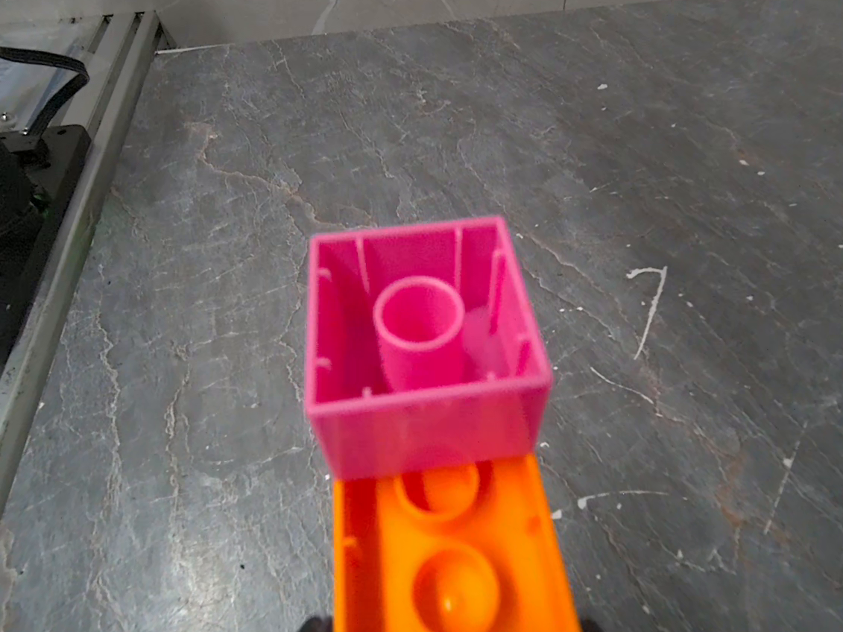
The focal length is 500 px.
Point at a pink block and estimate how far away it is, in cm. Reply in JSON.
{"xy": [425, 357], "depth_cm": 7.4}
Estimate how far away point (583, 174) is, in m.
0.340
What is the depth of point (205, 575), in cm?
19.5
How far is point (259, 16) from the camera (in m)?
0.524
